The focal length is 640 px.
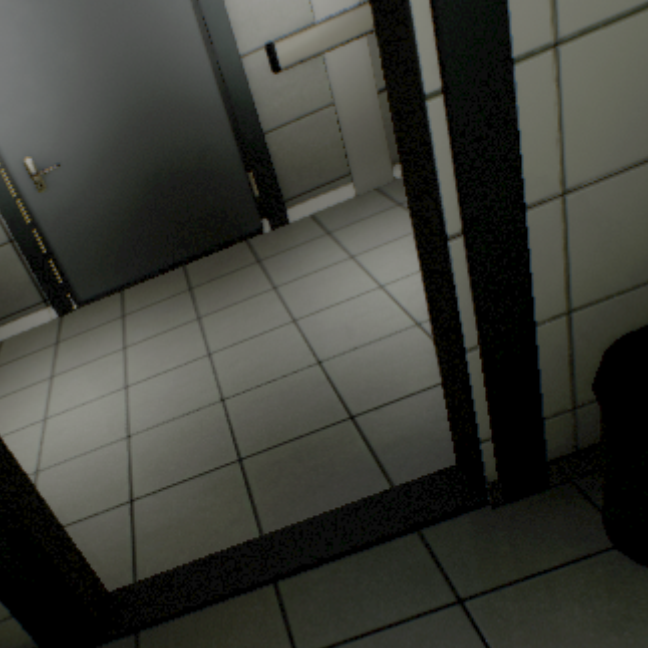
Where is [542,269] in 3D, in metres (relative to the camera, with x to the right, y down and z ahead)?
(0.54, -0.12, 1.82)

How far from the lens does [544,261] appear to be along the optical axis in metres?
1.81

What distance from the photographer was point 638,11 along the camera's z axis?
1609mm

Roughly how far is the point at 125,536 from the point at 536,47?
2.05m

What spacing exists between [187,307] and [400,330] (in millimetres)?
1549

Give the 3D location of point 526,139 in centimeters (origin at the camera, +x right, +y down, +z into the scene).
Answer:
(44, -40, 165)

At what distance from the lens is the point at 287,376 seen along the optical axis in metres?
3.12

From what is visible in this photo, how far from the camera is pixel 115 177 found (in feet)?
14.5

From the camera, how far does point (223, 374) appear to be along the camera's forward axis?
10.8 feet

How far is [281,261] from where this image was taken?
4.34 meters

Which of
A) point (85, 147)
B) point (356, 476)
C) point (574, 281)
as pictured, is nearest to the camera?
point (574, 281)

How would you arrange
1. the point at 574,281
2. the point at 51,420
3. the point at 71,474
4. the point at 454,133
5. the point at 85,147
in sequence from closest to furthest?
the point at 454,133 < the point at 574,281 < the point at 71,474 < the point at 51,420 < the point at 85,147

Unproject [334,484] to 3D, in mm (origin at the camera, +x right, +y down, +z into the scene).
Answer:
(27, 611, 2389)

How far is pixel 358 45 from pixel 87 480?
10.9ft

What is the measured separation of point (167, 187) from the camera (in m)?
4.54

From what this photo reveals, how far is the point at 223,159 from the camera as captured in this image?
4592mm

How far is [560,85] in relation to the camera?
1623 mm

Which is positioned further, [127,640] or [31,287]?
[31,287]

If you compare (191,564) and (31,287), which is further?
(31,287)

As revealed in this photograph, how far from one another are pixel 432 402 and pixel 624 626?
1134 mm

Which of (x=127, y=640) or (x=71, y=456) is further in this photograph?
(x=71, y=456)

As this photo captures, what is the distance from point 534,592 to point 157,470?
5.25ft

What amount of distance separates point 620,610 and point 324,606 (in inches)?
31.2
